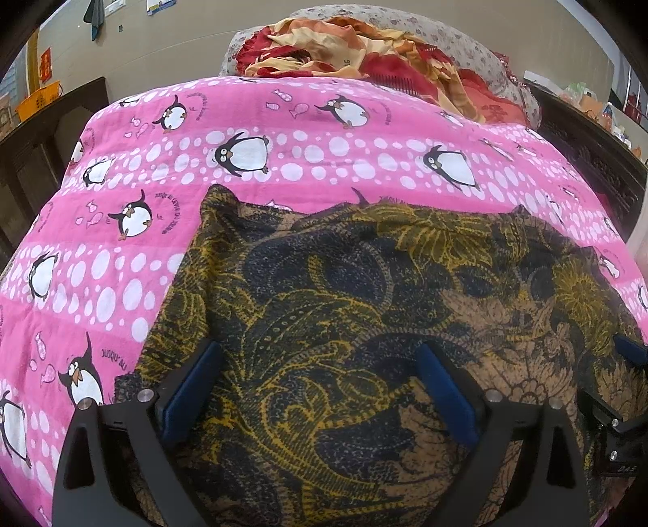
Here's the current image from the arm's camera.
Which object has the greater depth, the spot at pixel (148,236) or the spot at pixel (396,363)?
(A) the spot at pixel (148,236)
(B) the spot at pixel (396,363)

(A)

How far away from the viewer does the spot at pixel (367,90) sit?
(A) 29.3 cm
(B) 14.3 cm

(A)

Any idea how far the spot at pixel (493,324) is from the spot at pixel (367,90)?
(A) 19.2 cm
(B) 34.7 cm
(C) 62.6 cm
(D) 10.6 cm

(B)

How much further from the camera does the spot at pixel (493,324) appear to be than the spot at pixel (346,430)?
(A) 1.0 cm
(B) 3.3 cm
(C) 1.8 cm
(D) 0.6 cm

(B)

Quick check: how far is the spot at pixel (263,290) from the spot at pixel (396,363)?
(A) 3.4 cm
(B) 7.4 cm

(B)

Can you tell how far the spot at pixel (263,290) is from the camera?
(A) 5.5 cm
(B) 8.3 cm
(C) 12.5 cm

(C)

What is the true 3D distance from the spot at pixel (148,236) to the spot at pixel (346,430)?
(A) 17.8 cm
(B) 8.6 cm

(A)

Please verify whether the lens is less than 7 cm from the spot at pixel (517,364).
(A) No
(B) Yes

(A)

